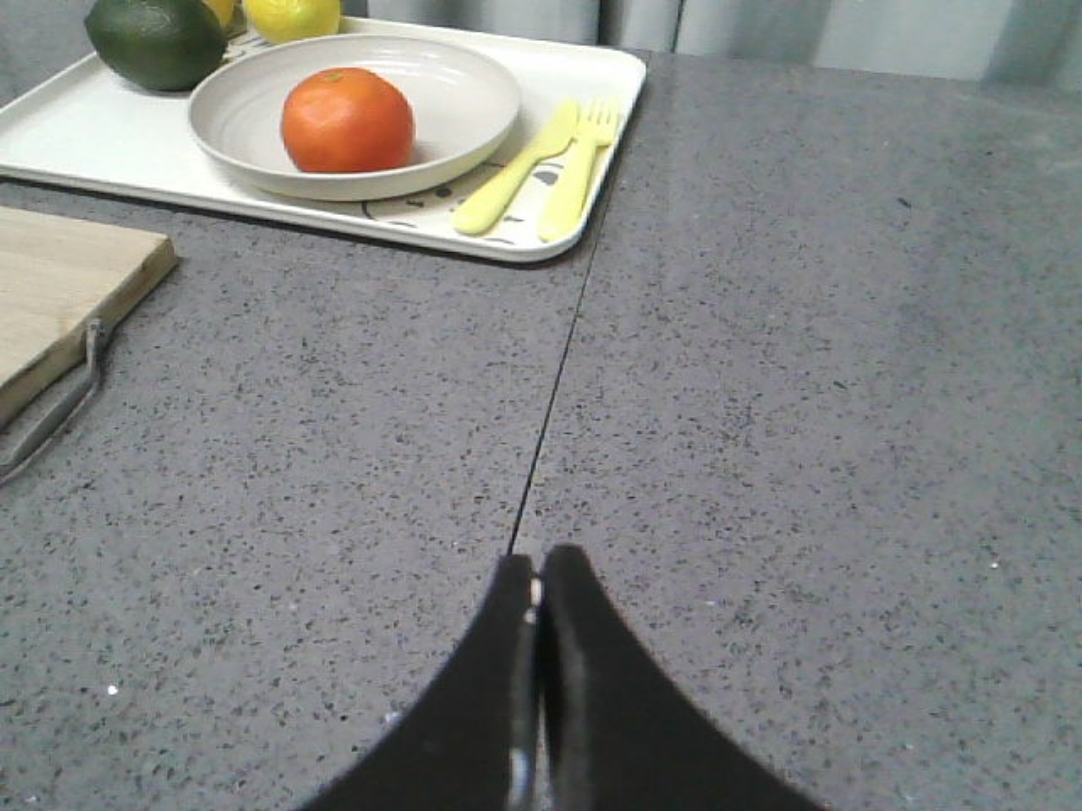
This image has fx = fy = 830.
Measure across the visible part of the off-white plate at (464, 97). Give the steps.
Actual size ≈ 19.7 cm
Edge pixels: (188, 117), (514, 117)
Apparent size = 514 − 188 = 326 px
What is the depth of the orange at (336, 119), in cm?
44.6
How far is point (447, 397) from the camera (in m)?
0.365
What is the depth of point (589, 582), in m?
0.102
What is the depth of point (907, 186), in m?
0.506
